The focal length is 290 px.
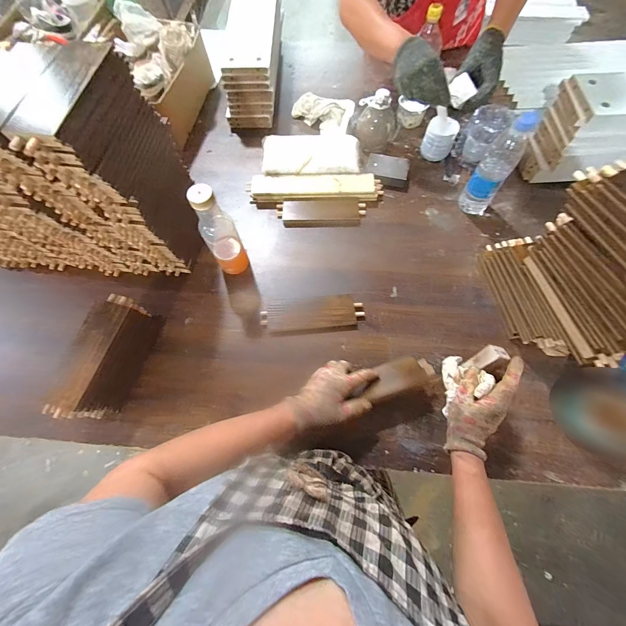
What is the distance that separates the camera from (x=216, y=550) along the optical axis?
0.207 metres

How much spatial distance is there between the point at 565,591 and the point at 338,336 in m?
1.333

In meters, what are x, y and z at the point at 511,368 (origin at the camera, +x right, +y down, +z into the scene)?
(0.290, 0.081, 0.419)

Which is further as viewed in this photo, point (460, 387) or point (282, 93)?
point (282, 93)

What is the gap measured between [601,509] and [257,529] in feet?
4.992

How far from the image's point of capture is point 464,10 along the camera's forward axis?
0.756 metres

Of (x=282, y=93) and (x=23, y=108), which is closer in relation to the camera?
(x=23, y=108)

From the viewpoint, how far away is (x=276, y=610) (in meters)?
0.181

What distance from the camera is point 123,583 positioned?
0.186 meters

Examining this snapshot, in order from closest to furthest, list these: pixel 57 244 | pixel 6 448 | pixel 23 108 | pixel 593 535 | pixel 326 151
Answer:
pixel 23 108
pixel 57 244
pixel 326 151
pixel 593 535
pixel 6 448

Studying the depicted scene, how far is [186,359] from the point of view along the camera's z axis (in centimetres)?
55.4

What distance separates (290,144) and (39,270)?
24.79 inches

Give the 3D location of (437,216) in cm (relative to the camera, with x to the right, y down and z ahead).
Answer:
(28.8, -22.4, 66.4)

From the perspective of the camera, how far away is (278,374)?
1.775 ft

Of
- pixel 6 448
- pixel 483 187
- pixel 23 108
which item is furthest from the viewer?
pixel 6 448

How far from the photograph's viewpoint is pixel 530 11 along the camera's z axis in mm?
1519

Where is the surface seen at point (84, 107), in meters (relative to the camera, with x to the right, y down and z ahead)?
(-0.283, -0.255, 0.356)

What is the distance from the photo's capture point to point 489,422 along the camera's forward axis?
15.85 inches

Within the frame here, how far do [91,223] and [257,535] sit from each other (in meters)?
0.528

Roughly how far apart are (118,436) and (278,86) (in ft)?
3.142

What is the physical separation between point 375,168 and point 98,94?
1.745 feet

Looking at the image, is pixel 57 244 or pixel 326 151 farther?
pixel 326 151

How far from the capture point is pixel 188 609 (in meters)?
0.171
